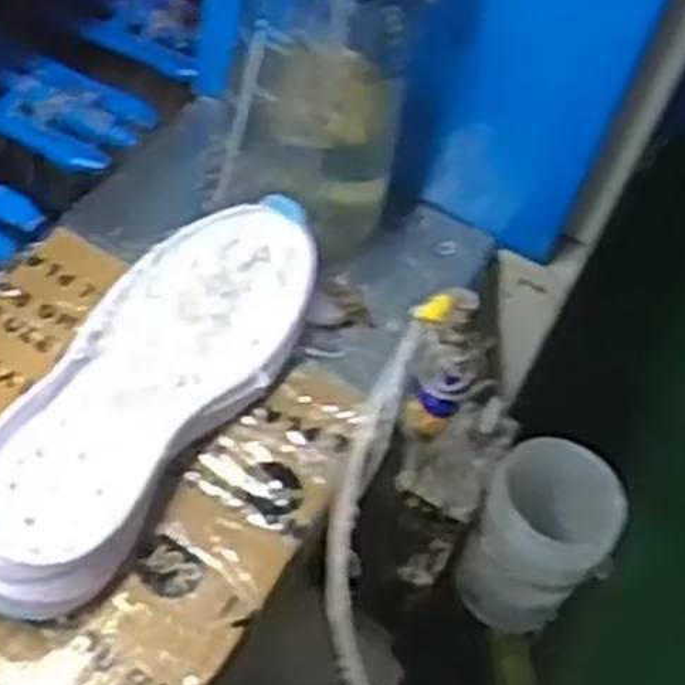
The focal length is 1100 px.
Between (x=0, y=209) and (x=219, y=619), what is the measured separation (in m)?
0.342

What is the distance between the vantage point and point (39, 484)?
1.798 feet

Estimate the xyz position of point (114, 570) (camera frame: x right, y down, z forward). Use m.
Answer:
(-0.111, 0.109, 0.543)

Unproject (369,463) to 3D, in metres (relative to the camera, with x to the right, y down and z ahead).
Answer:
(0.010, 0.053, 0.524)

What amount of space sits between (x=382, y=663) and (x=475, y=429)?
0.499 metres

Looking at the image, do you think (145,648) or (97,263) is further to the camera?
(97,263)

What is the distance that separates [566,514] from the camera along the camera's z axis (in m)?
0.749

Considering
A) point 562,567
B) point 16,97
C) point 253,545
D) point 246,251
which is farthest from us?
point 16,97

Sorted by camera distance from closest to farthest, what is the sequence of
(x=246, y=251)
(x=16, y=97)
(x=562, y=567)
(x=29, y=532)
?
(x=29, y=532)
(x=246, y=251)
(x=562, y=567)
(x=16, y=97)

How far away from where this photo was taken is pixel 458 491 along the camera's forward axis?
72.7 centimetres

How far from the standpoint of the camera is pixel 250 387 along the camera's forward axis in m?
0.612

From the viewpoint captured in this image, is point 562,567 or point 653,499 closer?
point 562,567

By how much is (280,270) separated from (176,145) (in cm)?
16.6

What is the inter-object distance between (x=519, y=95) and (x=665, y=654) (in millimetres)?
1663

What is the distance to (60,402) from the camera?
0.583 metres

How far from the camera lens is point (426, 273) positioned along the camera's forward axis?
2.464ft

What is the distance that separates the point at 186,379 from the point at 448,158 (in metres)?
0.267

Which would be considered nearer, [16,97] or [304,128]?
[304,128]

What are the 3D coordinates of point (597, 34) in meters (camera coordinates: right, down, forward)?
(0.144, -0.176, 0.636)

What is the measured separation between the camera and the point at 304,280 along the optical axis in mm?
654

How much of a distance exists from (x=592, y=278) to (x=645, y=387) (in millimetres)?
201

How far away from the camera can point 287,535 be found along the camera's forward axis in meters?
0.587

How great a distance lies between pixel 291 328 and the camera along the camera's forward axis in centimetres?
64.1
